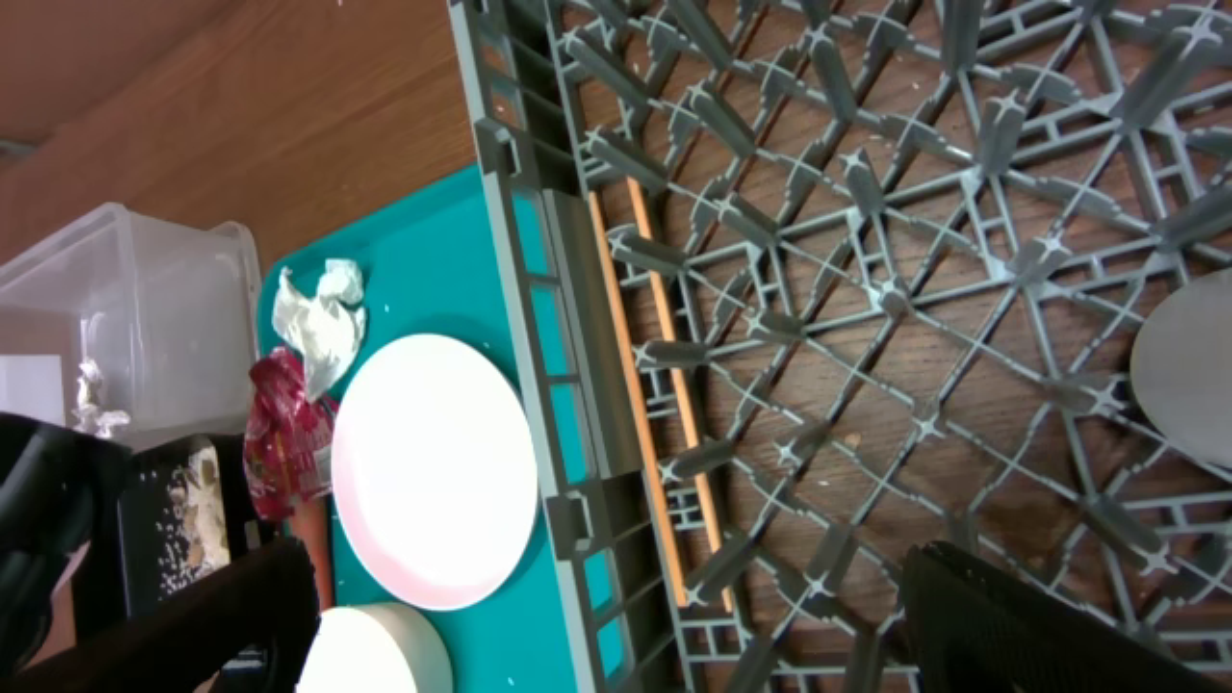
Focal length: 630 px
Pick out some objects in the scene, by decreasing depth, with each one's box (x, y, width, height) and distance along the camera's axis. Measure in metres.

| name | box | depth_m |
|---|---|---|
| red wrapper | [244, 346, 93, 176] | 0.493 |
| clear plastic container | [0, 204, 260, 233] | 0.475 |
| crumpled white tissue | [271, 260, 97, 142] | 0.468 |
| teal tray | [258, 167, 318, 526] | 0.458 |
| white oval plate | [331, 335, 208, 275] | 0.443 |
| white cup | [296, 603, 158, 90] | 0.406 |
| orange chopstick | [589, 192, 98, 416] | 0.341 |
| orange chopstick | [628, 177, 105, 433] | 0.331 |
| gray plastic dish rack | [450, 0, 782, 691] | 0.304 |
| white cup | [1130, 270, 102, 196] | 0.234 |

